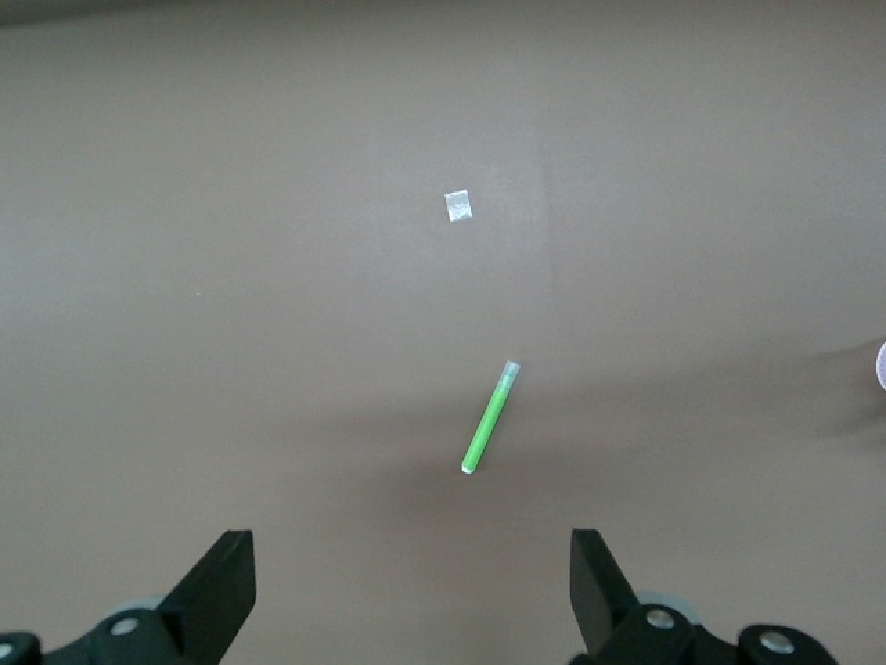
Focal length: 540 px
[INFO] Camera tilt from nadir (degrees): 8
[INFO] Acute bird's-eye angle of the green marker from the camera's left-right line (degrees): 67
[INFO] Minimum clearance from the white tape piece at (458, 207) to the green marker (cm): 15.2
